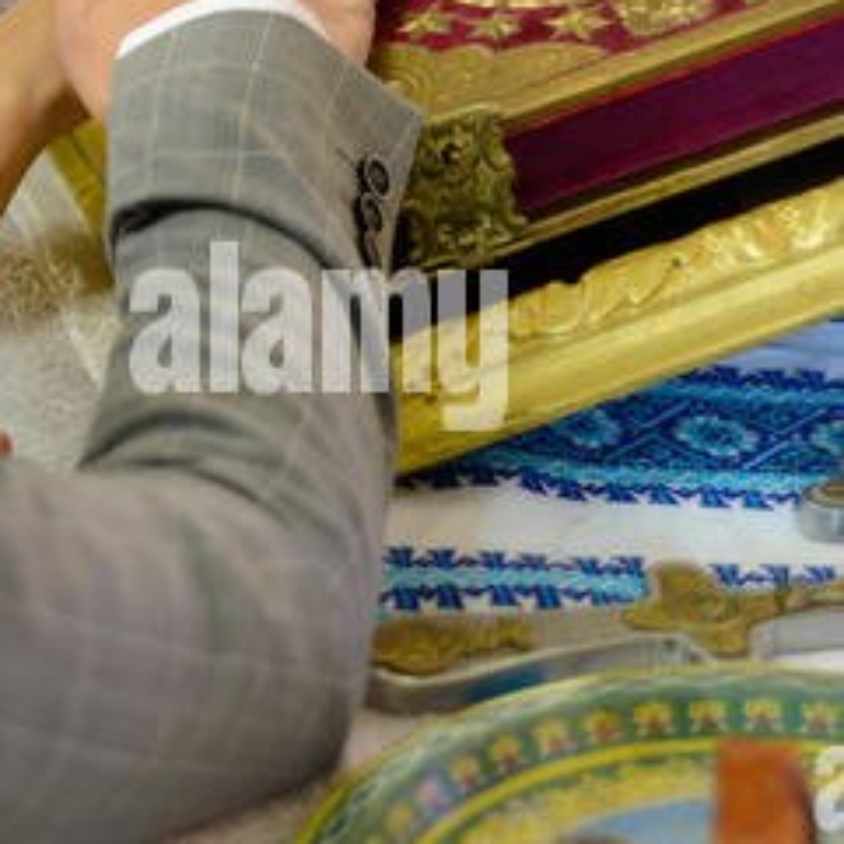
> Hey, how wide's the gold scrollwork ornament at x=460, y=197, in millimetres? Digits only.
44
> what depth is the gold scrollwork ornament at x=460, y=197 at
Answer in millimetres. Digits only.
1141
